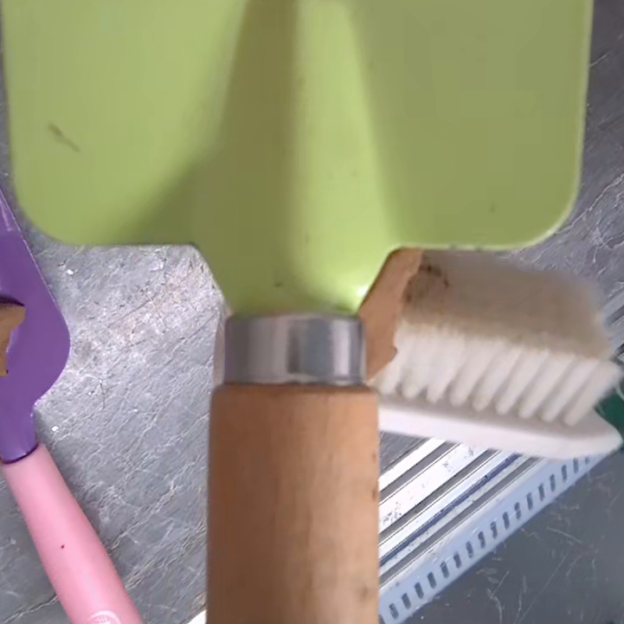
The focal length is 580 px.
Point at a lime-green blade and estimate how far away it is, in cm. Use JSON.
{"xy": [296, 50], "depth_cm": 6.2}
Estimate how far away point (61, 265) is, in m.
0.207
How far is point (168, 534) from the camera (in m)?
0.277
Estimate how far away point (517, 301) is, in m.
0.115
